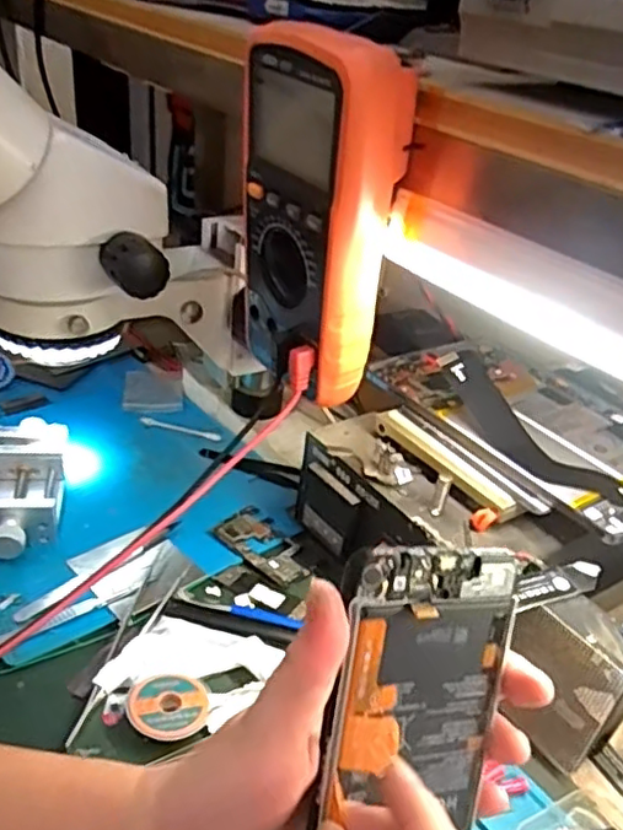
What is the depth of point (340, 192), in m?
0.365
